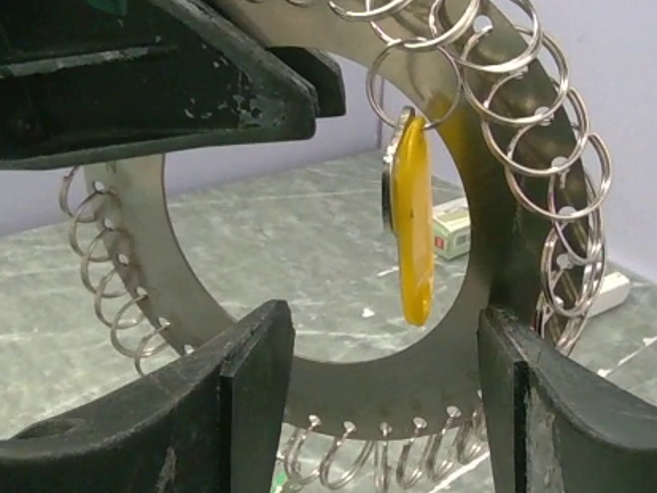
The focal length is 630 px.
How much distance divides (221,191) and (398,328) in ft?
1.13

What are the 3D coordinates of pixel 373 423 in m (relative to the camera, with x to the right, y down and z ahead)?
(0.012, 0.048, 0.169)

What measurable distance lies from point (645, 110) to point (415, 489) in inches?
17.34

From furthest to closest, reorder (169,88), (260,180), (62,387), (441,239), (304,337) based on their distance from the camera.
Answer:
1. (260,180)
2. (441,239)
3. (304,337)
4. (62,387)
5. (169,88)

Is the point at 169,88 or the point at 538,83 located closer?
the point at 538,83

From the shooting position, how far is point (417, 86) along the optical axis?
0.412 feet

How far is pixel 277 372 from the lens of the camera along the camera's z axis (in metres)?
0.14

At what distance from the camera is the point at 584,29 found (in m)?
0.62

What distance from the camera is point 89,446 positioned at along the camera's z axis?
6.6 cm

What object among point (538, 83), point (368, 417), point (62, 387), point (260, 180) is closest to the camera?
point (538, 83)

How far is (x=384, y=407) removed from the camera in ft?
0.55

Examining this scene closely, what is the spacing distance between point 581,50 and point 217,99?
0.60 meters

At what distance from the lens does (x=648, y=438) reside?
64 millimetres

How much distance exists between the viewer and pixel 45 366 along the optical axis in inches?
19.96

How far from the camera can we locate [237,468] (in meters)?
0.11

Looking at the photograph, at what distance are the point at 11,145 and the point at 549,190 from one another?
12.5 cm

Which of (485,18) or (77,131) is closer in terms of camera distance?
(485,18)

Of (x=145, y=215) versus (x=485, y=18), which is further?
(x=145, y=215)

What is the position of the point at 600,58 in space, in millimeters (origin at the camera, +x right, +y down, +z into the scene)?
(283, -197, 620)

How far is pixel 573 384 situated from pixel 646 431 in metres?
0.02

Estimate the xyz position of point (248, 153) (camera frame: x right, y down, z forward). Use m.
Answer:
(-0.103, -0.122, 0.841)

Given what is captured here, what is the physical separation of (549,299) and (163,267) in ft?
0.35

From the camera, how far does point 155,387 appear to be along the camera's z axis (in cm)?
9.5
